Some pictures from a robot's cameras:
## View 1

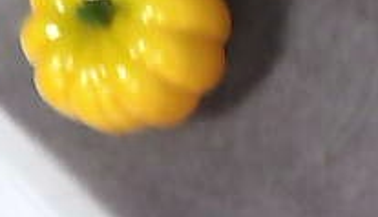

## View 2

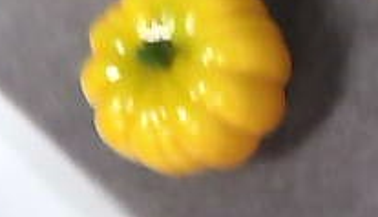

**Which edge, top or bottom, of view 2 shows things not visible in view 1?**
top

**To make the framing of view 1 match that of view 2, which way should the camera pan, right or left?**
left

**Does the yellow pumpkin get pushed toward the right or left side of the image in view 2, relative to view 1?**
right

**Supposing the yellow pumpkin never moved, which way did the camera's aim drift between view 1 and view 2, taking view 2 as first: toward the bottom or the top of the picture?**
the bottom

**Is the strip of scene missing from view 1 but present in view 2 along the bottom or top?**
top

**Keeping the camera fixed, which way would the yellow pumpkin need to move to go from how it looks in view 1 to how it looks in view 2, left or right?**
right

